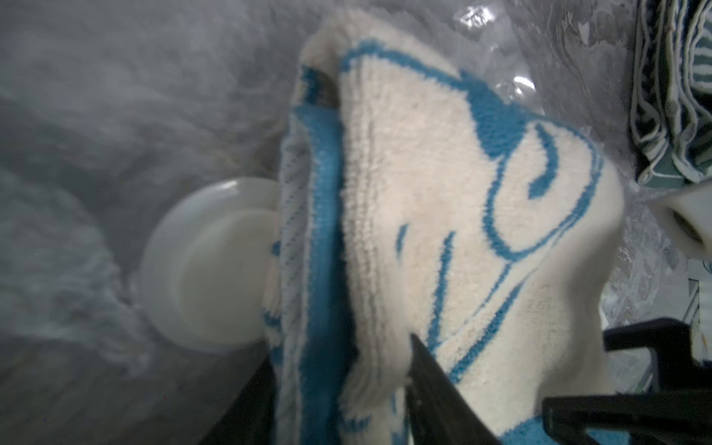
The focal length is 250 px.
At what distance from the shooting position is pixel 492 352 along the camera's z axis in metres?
0.125

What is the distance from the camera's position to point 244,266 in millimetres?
91

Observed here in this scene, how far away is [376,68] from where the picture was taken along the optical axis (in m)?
0.060

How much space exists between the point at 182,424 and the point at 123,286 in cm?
4.8

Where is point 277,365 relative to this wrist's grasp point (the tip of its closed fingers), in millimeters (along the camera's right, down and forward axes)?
(-20, -11, -27)

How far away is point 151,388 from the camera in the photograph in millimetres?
80

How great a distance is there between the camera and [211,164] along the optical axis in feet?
0.281

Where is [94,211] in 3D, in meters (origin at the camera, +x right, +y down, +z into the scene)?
(-0.075, 0.000, 0.072)

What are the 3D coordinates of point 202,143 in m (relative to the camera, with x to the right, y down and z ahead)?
(-0.050, -0.022, 0.084)

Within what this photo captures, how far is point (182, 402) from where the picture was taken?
0.275ft

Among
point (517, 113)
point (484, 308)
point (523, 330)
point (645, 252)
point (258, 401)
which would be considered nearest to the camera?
point (258, 401)

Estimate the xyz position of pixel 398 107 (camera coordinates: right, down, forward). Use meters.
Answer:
(0.012, -0.025, 0.064)

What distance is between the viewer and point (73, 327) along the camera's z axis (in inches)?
2.80

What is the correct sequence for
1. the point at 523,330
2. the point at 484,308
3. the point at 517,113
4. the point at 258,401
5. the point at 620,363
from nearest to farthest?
the point at 258,401 → the point at 517,113 → the point at 484,308 → the point at 523,330 → the point at 620,363

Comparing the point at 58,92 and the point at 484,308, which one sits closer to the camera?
the point at 58,92

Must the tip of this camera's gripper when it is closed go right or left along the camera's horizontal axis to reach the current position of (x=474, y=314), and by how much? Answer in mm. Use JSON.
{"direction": "right", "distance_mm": 54}

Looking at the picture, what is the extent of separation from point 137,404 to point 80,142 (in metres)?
0.076

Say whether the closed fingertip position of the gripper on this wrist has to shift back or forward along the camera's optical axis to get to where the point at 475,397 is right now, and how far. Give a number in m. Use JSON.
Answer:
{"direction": "forward", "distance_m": 0.027}

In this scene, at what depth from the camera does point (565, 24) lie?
195 mm

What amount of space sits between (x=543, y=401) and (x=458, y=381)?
77mm

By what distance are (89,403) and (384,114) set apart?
114mm

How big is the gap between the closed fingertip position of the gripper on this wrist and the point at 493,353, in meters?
0.079

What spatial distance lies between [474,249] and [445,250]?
0.63 inches

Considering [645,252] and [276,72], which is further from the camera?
[645,252]

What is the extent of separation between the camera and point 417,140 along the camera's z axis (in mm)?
68

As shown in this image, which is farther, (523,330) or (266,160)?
(523,330)

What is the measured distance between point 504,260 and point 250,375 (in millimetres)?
113
